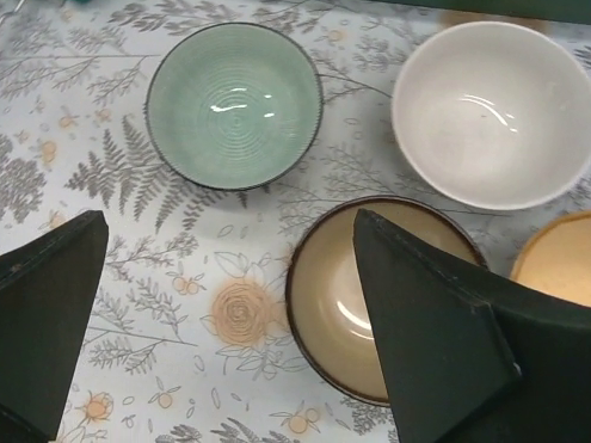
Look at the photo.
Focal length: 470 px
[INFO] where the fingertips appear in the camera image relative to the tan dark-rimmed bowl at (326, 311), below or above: above
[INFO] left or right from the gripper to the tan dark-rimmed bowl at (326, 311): right
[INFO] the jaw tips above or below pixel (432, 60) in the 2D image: below
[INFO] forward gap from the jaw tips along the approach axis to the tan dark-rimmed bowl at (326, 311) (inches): 1.4
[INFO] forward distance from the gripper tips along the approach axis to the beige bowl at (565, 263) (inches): 2.0
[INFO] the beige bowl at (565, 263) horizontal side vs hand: right
